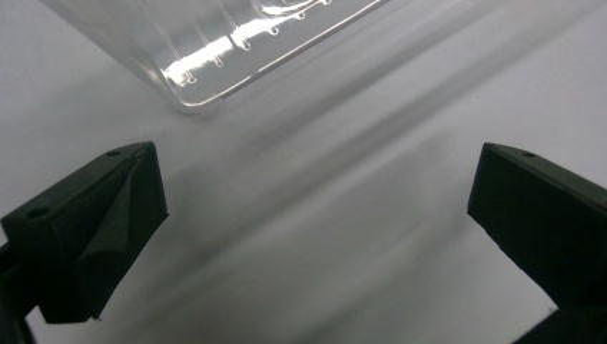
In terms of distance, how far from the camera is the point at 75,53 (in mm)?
97

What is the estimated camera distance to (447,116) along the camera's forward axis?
0.112m

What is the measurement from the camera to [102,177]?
0.065m

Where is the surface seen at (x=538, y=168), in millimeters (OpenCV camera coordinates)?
(54, -1, 71)

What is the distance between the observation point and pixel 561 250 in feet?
0.214

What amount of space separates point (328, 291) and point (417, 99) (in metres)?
0.074

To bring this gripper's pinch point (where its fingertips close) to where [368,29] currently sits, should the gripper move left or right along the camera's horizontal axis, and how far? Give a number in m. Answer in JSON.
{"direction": "right", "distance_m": 0.018}

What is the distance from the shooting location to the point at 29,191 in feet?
0.309

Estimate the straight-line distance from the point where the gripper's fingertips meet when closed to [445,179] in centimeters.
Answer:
4.7

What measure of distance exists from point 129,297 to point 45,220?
0.056m

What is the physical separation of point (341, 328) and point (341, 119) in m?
0.071

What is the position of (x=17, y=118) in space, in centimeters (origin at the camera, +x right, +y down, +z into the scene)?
(-8.8, -1.7, 9.4)

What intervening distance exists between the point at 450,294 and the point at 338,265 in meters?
0.042

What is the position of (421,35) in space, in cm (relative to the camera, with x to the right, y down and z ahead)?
(4.2, -4.9, 11.1)

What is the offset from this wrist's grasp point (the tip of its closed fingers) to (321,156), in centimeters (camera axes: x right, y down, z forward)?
(0.1, -0.1, -0.2)

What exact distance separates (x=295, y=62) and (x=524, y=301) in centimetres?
12.0

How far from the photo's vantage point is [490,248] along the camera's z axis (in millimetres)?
112

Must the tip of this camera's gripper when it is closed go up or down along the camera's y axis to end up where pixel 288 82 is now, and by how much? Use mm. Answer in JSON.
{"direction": "up", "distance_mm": 26}

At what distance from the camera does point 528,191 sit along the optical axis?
7.2cm

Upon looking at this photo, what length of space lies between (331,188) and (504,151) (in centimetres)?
5.1

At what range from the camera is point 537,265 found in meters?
0.071

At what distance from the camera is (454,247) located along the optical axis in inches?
4.35
